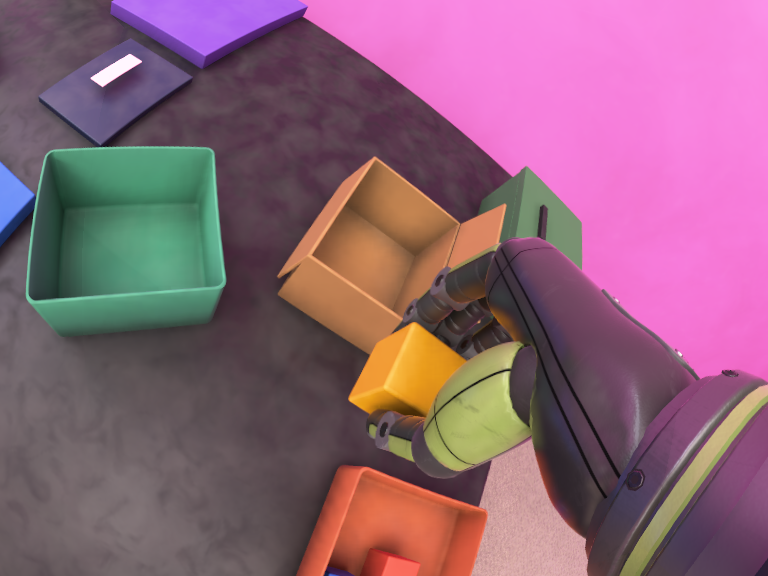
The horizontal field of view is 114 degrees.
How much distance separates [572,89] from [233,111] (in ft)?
2.432

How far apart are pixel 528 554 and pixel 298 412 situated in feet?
5.156

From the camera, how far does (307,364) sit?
363 millimetres

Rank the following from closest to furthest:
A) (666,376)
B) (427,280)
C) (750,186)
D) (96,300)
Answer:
(666,376) < (96,300) < (427,280) < (750,186)

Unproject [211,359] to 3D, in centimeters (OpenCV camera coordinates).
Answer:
(-15.4, 6.4, 31.6)

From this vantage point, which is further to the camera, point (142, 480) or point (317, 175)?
point (317, 175)

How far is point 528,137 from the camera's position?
883 millimetres

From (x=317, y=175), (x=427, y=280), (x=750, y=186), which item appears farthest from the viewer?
(x=750, y=186)

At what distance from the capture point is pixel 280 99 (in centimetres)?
47.2

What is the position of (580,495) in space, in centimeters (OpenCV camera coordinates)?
(4.0, 4.2, 6.3)

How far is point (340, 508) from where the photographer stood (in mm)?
285

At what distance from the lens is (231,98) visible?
16.95 inches

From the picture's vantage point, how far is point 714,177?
0.712 metres

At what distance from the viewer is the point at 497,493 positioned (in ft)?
4.397

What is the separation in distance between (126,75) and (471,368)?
1.663 ft

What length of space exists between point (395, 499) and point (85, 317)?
0.326 meters

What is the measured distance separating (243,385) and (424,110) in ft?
1.807

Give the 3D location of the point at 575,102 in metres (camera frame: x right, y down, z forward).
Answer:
(0.453, -0.438, 0.760)

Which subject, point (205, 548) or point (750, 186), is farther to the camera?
point (750, 186)

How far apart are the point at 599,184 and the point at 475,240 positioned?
0.753 m

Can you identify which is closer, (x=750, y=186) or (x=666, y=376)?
(x=666, y=376)

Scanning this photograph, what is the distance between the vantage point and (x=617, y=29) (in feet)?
1.915

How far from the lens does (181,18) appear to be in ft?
1.325
